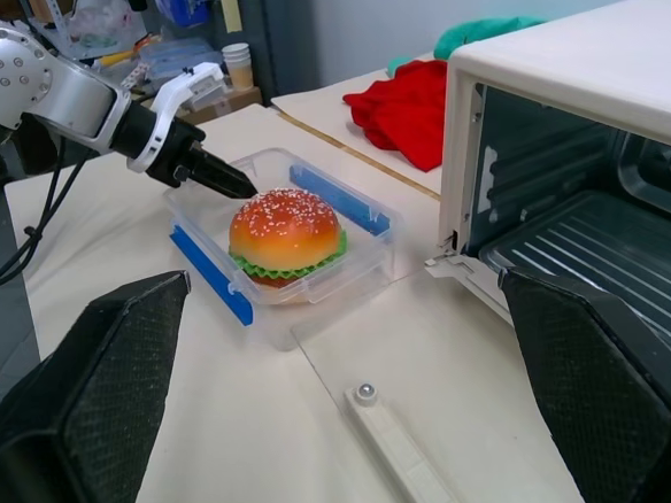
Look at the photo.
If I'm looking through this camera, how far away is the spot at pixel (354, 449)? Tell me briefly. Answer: 268 millimeters or so.
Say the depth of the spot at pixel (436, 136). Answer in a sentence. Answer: The depth is 532 millimeters.
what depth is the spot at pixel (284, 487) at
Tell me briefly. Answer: Somewhere near 254 millimeters.
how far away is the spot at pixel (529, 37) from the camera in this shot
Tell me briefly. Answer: Roughly 273 millimeters from the viewpoint.
